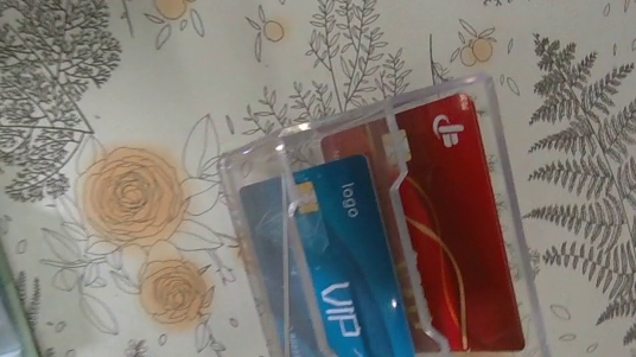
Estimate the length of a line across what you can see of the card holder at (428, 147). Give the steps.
True span: about 12.7 cm
Edges: (254, 294), (521, 227)
Apparent span = sqrt((521 - 254)^2 + (294 - 227)^2) = 275 px
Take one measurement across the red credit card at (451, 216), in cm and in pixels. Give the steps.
True span: about 8.6 cm
Edges: (427, 104), (480, 350)
Apparent span = sqrt((480 - 427)^2 + (350 - 104)^2) = 252 px
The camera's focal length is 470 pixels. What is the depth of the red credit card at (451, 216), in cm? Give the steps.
Distance = focal length * true span / apparent span = 470 * 8.6 / 252 = 16.0 cm
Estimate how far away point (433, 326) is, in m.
0.166
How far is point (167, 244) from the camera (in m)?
0.188
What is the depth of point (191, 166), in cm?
18.8
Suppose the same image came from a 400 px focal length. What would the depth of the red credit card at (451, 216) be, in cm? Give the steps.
Distance = focal length * true span / apparent span = 400 * 8.6 / 252 = 13.7 cm
